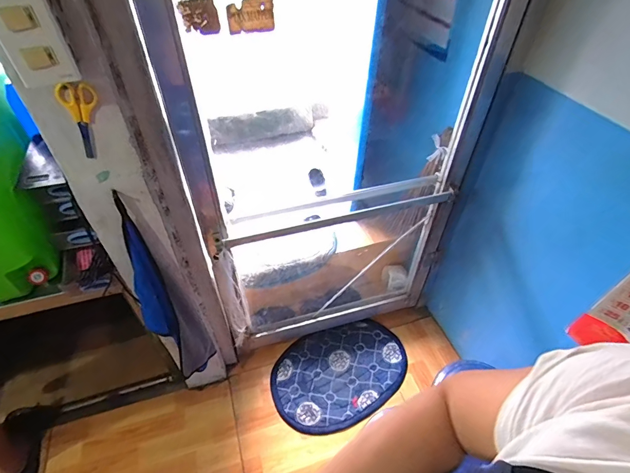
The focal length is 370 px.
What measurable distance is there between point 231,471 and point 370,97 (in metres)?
1.339

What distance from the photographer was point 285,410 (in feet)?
4.290

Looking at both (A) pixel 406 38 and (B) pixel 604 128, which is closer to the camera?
(B) pixel 604 128

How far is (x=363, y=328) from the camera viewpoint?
5.021 ft

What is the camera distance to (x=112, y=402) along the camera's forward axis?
1.317 m

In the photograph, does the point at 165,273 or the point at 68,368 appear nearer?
the point at 165,273

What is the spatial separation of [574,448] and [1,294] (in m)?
1.080

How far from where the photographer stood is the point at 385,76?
127.5 cm

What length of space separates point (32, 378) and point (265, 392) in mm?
875

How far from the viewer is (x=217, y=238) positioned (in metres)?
0.966

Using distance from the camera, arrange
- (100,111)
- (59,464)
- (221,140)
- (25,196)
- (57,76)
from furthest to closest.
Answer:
(221,140), (59,464), (25,196), (100,111), (57,76)

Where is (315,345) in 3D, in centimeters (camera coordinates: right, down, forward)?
(0.1, 43.4, 147.8)

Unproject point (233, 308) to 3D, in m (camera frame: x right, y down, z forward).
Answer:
(-0.233, 0.206, 1.057)

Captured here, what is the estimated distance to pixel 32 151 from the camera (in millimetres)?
859

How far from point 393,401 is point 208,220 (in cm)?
95.6

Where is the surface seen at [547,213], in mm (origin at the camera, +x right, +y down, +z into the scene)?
(626, -62, 996)

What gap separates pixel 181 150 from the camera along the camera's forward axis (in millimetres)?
801

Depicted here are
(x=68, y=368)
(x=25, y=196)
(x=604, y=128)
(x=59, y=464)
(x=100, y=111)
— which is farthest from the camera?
(x=68, y=368)

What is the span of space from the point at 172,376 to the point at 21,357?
57.7 centimetres

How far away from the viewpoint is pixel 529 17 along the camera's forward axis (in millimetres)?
780

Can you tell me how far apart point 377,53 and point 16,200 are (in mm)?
1062

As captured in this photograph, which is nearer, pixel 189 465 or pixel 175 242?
pixel 175 242

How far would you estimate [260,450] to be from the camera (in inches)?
47.83
